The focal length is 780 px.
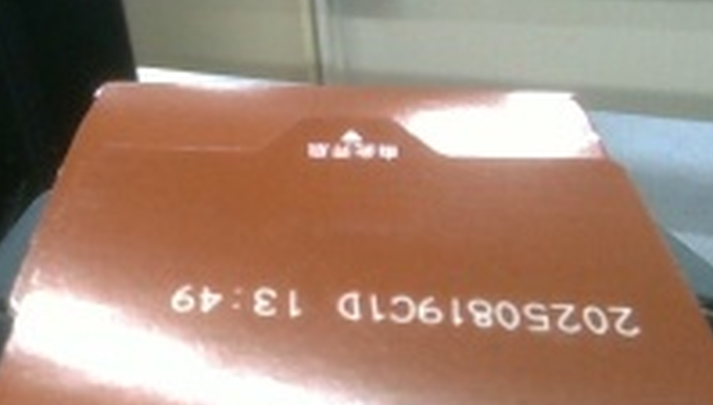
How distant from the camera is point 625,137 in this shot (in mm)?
2120

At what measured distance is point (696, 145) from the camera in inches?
81.70

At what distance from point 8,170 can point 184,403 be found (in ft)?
5.271

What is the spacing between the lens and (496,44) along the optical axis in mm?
1562

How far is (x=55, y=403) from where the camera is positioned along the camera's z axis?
65 millimetres

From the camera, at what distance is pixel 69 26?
1352 mm

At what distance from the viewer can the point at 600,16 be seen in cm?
145.6

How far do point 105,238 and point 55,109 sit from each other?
1.504 meters

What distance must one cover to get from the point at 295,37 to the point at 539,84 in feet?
1.718

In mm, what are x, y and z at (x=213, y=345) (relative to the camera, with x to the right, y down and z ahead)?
(-13, 13, 71)

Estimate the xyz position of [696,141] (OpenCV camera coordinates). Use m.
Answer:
(0.849, -0.156, 2.086)

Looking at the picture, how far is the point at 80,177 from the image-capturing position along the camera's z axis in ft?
0.282

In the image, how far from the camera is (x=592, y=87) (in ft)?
5.020

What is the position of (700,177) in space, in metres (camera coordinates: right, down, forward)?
(0.799, -0.061, 1.947)

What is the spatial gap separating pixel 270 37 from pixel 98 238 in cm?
170.8

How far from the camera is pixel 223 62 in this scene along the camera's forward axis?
71.76 inches
